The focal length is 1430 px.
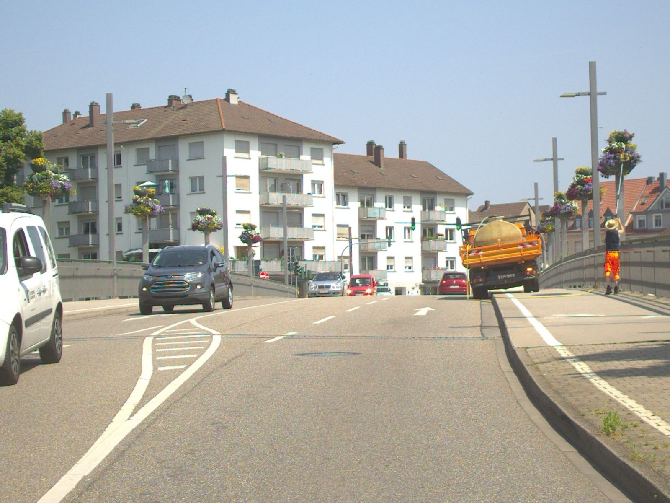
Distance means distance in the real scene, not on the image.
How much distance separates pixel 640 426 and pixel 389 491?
250cm

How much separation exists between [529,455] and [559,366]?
4.64 m

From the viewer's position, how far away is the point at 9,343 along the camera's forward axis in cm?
1406

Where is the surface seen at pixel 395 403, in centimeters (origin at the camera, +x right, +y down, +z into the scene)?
(51, 129, 1234)

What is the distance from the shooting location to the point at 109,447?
981 centimetres

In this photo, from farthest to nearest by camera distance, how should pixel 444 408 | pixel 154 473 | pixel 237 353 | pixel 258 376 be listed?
pixel 237 353, pixel 258 376, pixel 444 408, pixel 154 473

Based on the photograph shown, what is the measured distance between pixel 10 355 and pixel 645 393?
6.18 meters

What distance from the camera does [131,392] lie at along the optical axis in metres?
13.1

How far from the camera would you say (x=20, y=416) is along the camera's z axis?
1144cm

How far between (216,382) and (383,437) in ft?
13.1

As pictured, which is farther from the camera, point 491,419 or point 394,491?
point 491,419

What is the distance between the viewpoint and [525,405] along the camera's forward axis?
12424mm

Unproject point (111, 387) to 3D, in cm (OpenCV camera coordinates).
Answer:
(-211, 127, 1354)

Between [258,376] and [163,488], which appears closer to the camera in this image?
[163,488]

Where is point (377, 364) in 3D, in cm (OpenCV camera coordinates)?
(47, 124, 1585)

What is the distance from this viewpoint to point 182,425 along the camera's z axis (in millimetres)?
10830

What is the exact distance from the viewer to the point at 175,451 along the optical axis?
376 inches

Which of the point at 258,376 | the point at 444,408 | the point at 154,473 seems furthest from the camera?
the point at 258,376

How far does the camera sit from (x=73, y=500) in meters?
7.92

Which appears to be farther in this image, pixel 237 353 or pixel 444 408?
pixel 237 353

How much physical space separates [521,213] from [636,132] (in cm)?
1017

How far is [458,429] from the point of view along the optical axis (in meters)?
10.8

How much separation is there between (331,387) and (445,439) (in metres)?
3.41
